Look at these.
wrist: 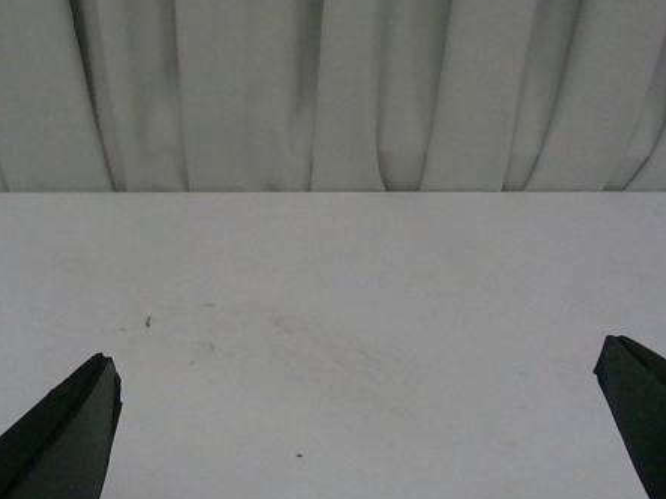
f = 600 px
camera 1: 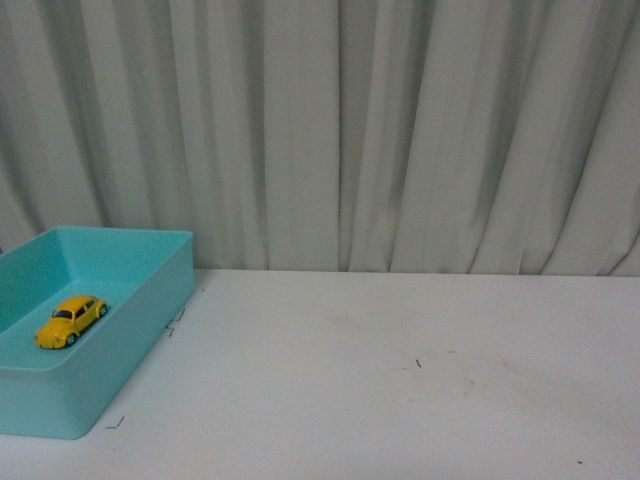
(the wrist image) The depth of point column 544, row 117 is 64.7 cm.
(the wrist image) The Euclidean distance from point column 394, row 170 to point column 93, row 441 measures 60.9 cm.
